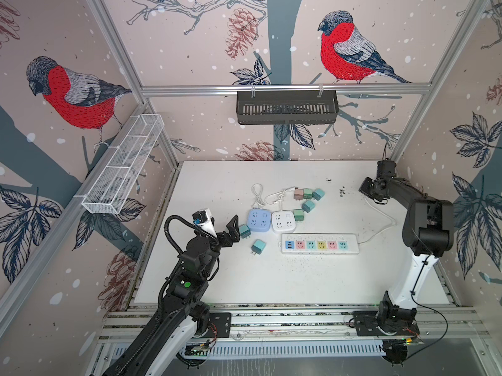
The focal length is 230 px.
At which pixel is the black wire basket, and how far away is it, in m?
(252, 107), 0.954 m
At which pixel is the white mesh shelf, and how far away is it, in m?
(124, 163), 0.804 m
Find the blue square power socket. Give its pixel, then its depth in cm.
(259, 220), 97.0 cm
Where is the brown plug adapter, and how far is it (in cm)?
(298, 193), 107.3 cm
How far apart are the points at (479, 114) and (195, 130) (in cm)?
110.4
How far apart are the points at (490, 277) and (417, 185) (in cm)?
44.6
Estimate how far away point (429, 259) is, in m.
0.566
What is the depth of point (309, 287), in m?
0.845
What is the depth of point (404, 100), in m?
0.997
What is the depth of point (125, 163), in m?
0.805
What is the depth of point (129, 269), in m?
0.893
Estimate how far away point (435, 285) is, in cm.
84.1
